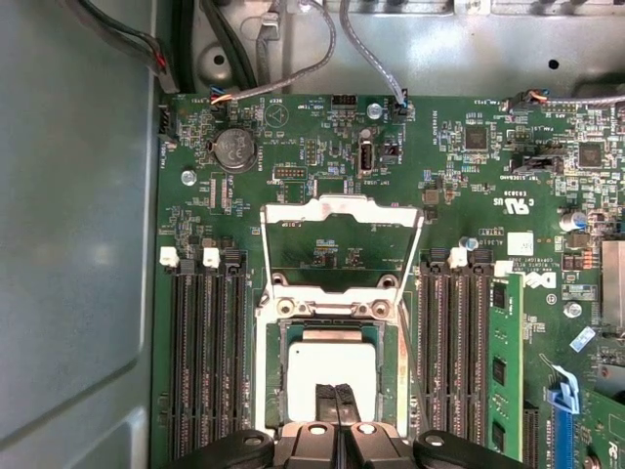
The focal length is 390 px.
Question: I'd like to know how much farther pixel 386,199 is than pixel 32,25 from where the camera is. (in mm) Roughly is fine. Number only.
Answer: 82

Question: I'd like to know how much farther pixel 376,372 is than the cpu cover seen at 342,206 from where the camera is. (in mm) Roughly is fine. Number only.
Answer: 44

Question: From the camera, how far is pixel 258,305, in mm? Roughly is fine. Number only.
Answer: 194

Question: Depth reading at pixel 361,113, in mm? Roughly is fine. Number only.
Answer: 198

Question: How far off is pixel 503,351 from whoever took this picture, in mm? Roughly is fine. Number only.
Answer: 173

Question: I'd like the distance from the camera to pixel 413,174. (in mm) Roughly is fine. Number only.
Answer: 196

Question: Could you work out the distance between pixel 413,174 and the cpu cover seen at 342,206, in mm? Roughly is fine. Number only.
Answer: 70

